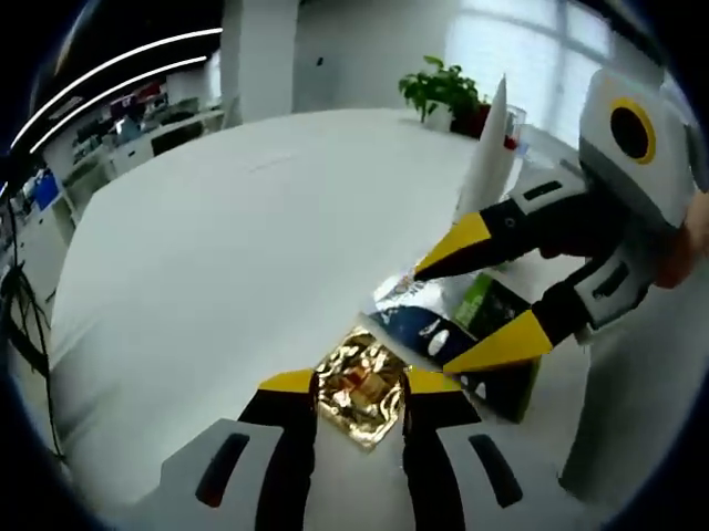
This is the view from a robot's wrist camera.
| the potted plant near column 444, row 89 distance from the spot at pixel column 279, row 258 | 93 centimeters |
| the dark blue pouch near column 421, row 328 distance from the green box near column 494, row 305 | 8 centimeters |
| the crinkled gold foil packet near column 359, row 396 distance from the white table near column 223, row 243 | 21 centimeters |
